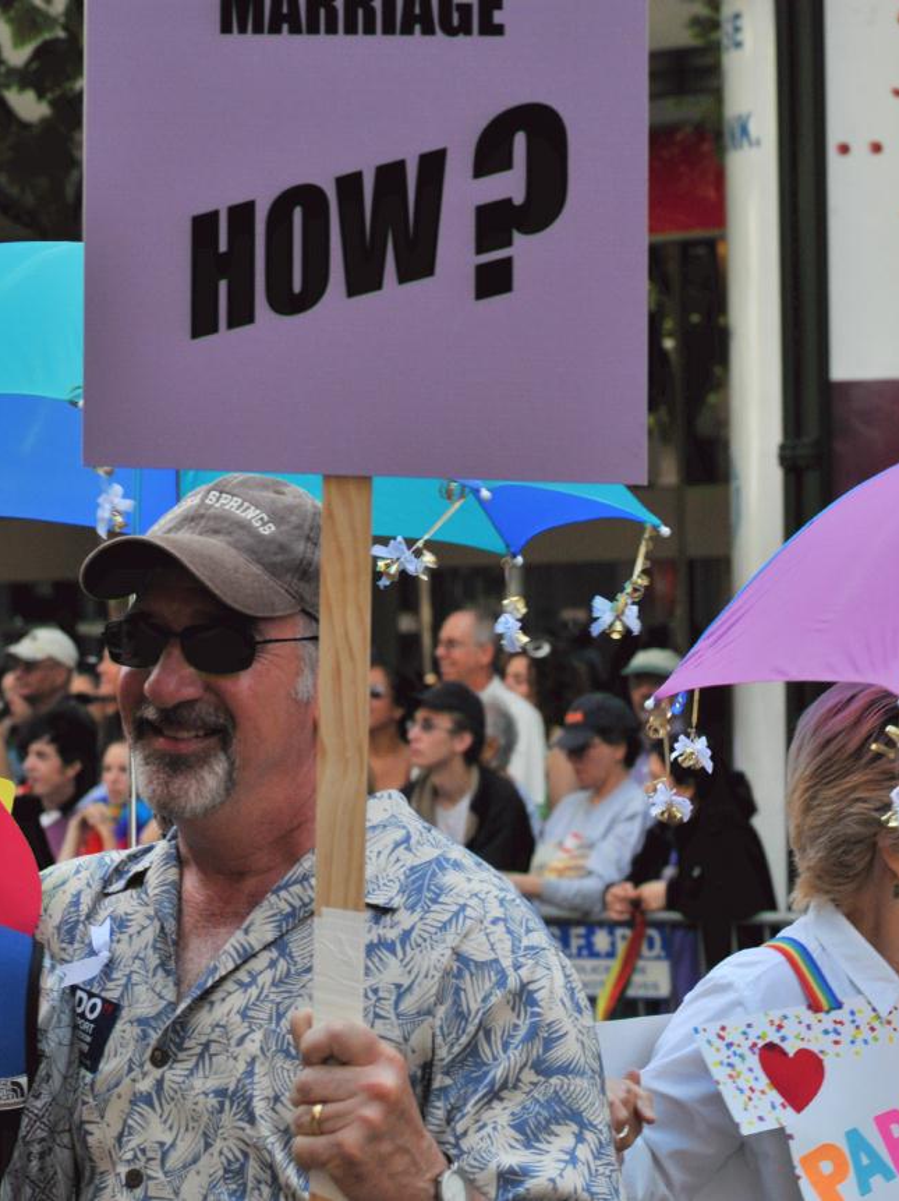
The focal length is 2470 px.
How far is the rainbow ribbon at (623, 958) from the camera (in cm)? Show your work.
Opposite edges: (645, 912), (600, 1020)
Actual span ~ 38.6 cm
Apparent span = sqrt((645 - 600)**2 + (1020 - 912)**2) = 117 px
Distance from the camera = focal length * actual span / apparent span = 2470 * 38.6 / 117 = 814.9 cm
